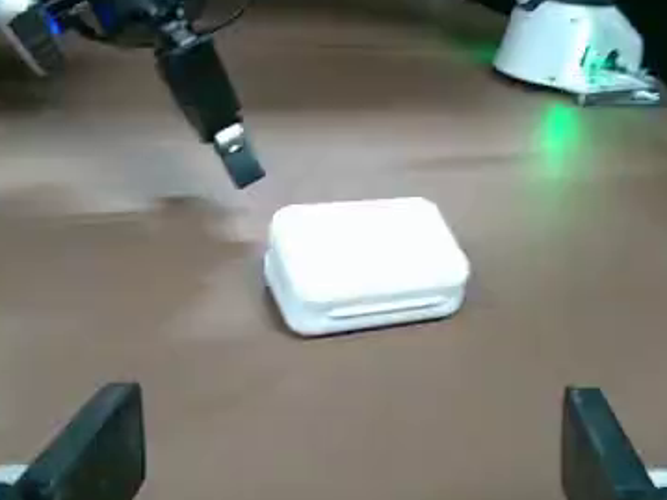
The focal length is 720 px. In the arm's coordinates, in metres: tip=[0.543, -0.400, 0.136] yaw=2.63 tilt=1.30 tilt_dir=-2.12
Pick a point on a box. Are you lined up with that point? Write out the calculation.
Box: at (366, 261)
Spot straight below the gripper: below the picture
Offset right in the picture ≈ 0.001 m
Offset up in the picture ≈ 0.231 m
Picture right, in the arm's axes = (cos(yaw), sin(yaw)) = (cos(2.63), sin(2.63)) = (-0.872, 0.490)
Picture up, in the arm's axes = (-sin(yaw), cos(yaw)) = (-0.490, -0.872)
Move = offset right × picture right + offset up × picture up = 0.001 × (-0.872, 0.490) + 0.231 × (-0.490, -0.872) = (-0.114, -0.201) m
Goal = tip + move = (0.543, -0.400) + (-0.114, -0.201) = (0.429, -0.601) m
Length of the move = √((-0.114)² + (-0.201)²) = 0.231 m
Lined up (within 0.02 m)? 0.231 ≥ 0.02, so no
